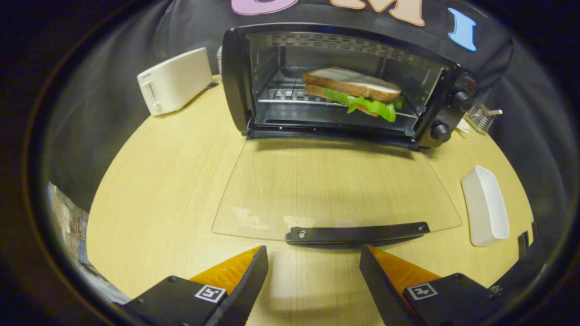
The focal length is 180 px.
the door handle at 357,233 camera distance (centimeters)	14
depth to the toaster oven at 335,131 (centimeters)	26
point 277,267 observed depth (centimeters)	14
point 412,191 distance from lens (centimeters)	19
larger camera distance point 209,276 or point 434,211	point 434,211
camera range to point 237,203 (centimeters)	19
